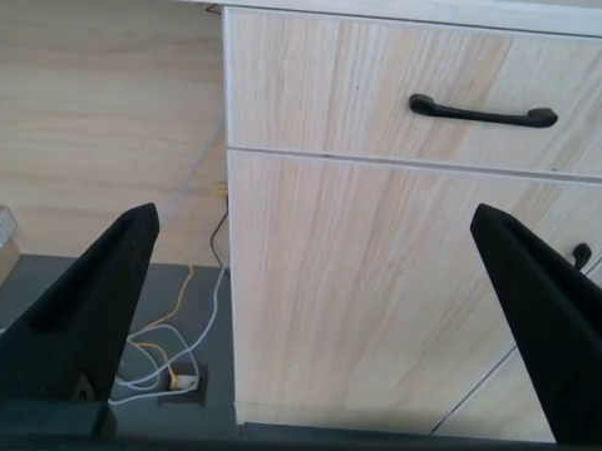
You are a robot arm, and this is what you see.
Prompt: What's the range from the camera to the spot at (x=147, y=142)?
Response: ~103.3 centimeters

Prompt: i need the depth for the spot at (x=63, y=68)
Response: ~91.3 centimeters

Prompt: Do you think the spot at (x=187, y=417) or the spot at (x=162, y=288) is closer to the camera?
Response: The spot at (x=187, y=417)

Prompt: Work out how far the spot at (x=60, y=139) is from the camera's viewpoint.
Response: ~104.5 centimeters

Prompt: How far apart are the spot at (x=60, y=139) and the spot at (x=187, y=417) in real space, point to point?
Response: ~76.2 centimeters

